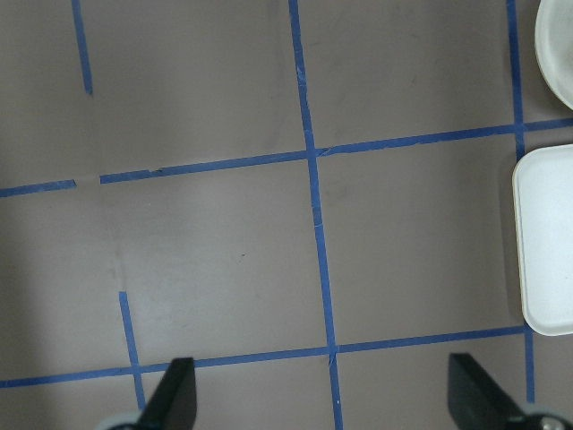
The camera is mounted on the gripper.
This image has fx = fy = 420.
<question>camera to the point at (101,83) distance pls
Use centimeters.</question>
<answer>About 47.6 cm from the camera.</answer>
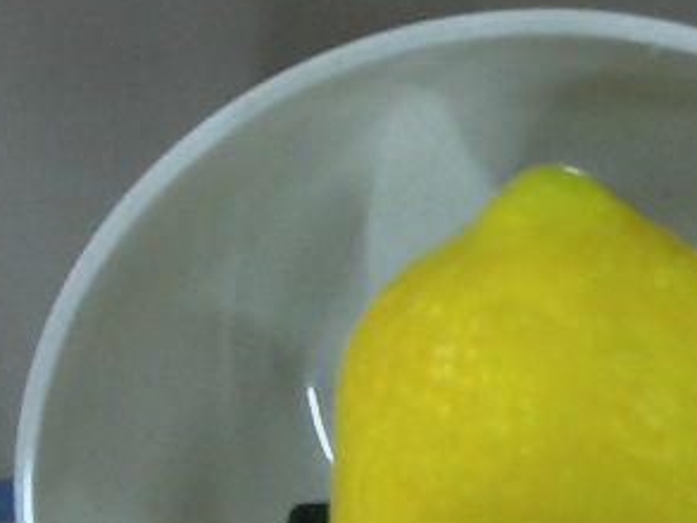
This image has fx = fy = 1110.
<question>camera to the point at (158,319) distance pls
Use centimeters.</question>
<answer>About 18.7 cm from the camera.</answer>
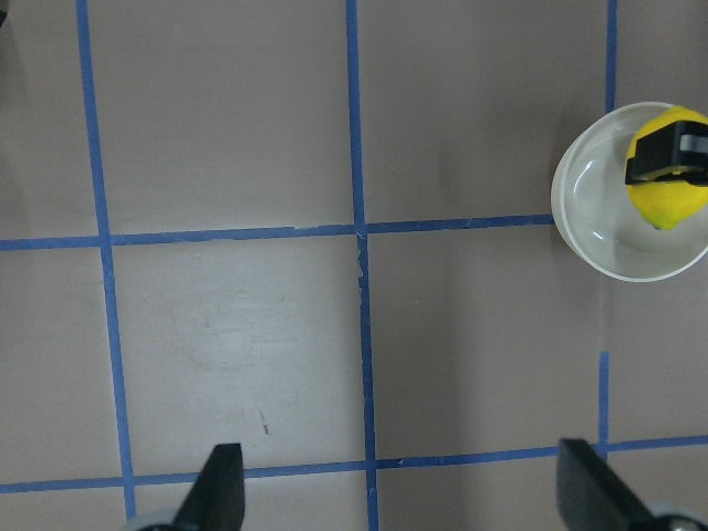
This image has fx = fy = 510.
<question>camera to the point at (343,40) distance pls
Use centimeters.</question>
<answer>About 47.0 cm from the camera.</answer>
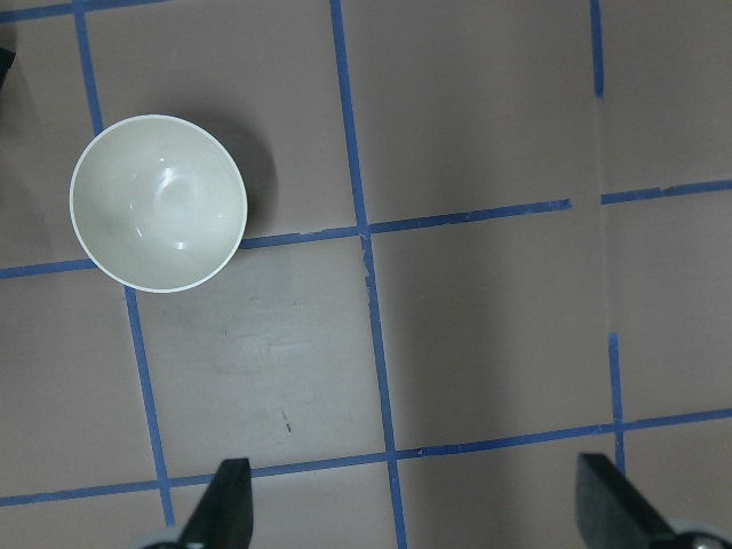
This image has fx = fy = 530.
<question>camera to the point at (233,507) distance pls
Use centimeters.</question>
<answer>About 12.8 cm from the camera.</answer>
